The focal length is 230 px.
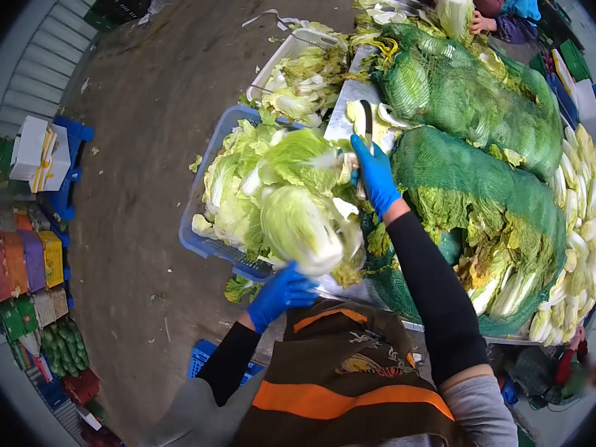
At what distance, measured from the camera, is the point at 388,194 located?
0.343 meters

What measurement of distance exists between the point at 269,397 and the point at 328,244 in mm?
292

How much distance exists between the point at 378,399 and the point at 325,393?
54mm

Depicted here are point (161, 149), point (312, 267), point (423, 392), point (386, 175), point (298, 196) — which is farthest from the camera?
point (161, 149)

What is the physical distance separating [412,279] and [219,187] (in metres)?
0.671

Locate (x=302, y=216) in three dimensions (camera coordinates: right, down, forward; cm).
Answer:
(1.0, -1.4, 45.9)

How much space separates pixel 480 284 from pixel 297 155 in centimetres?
57.8

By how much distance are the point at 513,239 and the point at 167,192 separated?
68.96 inches

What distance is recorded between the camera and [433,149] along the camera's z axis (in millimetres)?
409

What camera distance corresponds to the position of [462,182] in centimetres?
37.6

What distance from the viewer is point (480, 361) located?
0.173 m

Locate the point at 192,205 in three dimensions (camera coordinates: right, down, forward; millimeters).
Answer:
(-410, -67, 822)

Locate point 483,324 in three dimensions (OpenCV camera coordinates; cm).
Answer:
(47.4, 26.7, 39.6)

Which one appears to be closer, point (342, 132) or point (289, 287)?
point (289, 287)

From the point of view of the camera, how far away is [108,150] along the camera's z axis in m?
1.347

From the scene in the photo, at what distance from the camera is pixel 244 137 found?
0.843 meters

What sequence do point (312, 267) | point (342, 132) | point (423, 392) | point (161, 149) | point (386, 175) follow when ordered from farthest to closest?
point (161, 149) > point (342, 132) > point (312, 267) > point (386, 175) > point (423, 392)

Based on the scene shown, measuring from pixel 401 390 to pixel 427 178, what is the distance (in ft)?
1.246

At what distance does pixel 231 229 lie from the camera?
0.789 meters

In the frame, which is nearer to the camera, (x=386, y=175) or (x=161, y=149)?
(x=386, y=175)

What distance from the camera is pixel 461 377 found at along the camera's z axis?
0.170 m

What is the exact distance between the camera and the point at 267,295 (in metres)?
0.415

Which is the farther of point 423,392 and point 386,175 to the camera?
point 386,175
